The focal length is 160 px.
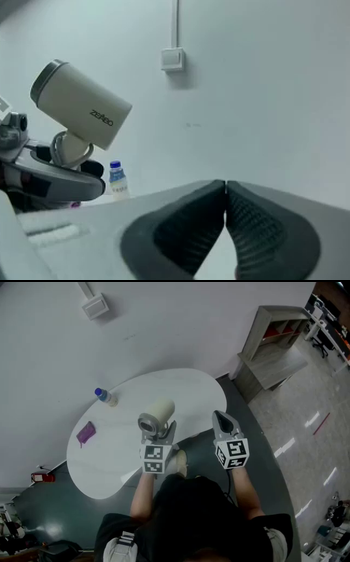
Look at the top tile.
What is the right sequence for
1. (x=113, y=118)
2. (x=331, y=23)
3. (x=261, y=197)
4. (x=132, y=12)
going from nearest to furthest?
(x=261, y=197), (x=113, y=118), (x=331, y=23), (x=132, y=12)

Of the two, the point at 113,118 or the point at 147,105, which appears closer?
the point at 113,118

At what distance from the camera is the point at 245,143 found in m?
0.61

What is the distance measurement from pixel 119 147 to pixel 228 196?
2.433 feet

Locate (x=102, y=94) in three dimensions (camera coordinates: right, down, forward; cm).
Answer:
(-8.5, -4.9, 18.6)

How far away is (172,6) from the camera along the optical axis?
598 mm

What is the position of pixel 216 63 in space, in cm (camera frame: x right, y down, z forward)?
(15.4, -30.7, 58.8)

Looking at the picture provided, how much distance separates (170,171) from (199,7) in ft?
2.40

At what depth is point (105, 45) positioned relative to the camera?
0.74 metres

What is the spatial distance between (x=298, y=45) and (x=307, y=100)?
0.24 m

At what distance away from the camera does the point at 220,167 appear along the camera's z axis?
2.154 feet

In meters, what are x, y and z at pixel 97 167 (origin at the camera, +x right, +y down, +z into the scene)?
(-0.113, 0.042, 0.246)

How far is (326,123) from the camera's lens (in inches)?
19.10

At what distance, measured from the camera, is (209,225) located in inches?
4.07

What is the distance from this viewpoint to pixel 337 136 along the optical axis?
1.567 feet

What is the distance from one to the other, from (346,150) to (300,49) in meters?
0.51

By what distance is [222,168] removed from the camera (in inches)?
25.77

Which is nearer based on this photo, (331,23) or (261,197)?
(261,197)

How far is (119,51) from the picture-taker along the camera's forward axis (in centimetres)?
71.6

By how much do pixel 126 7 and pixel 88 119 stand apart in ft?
2.65

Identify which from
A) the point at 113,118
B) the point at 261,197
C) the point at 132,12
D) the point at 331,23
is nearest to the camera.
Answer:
the point at 261,197

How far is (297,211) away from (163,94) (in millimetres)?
665

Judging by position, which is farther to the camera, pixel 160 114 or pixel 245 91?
pixel 160 114
